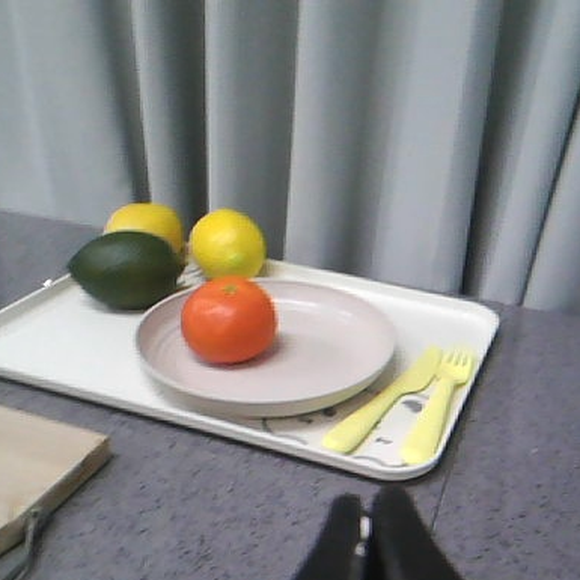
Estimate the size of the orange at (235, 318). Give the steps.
Physical span ≈ 7.0 cm
Opposite edges: (181, 329), (274, 311)
Span in pixels = √((274 − 181)² + (329 − 311)²) = 95 px
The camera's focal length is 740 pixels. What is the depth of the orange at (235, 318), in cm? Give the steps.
Depth = focal length × physical span / span in pixels = 740 × 7.0 / 95 = 54.5 cm
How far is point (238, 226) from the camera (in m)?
0.673
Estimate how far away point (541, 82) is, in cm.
62.6
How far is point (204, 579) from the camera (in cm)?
38.5
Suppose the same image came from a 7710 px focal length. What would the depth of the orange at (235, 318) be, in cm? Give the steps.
Depth = focal length × physical span / span in pixels = 7710 × 7.0 / 95 = 568.1 cm
